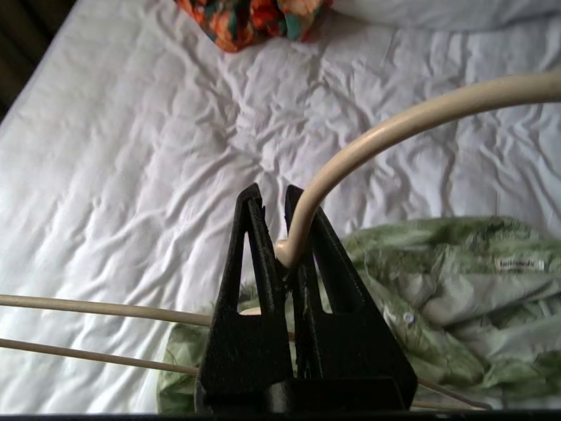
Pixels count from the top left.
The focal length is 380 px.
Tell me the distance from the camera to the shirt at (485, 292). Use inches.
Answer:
approx. 20.1 inches
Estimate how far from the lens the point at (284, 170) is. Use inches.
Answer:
approx. 24.9 inches
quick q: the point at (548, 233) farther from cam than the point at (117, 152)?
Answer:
no
